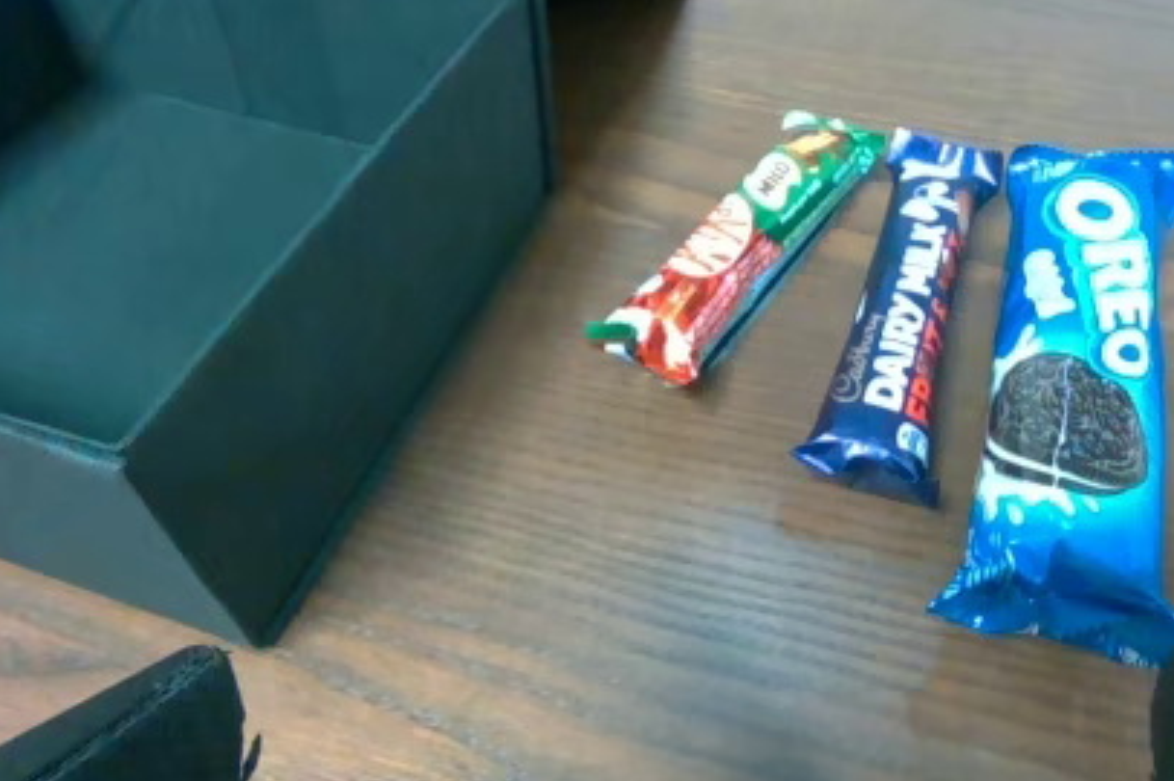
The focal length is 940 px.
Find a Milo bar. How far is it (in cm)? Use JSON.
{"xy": [680, 319], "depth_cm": 26.1}
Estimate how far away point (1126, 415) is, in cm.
22.2
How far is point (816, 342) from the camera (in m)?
0.29
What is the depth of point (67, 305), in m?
0.28
